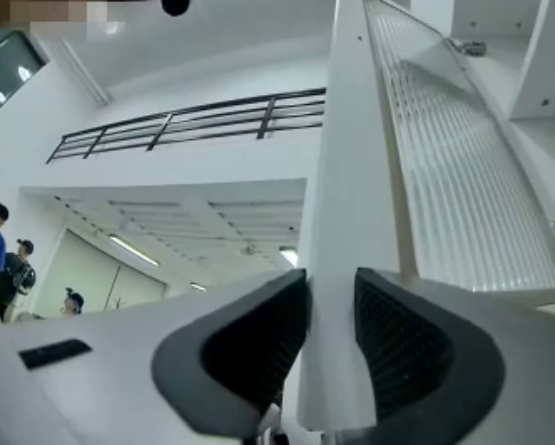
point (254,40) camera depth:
3.5 meters
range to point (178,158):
2.5 meters
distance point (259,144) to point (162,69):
3.6 meters
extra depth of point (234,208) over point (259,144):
0.9 meters
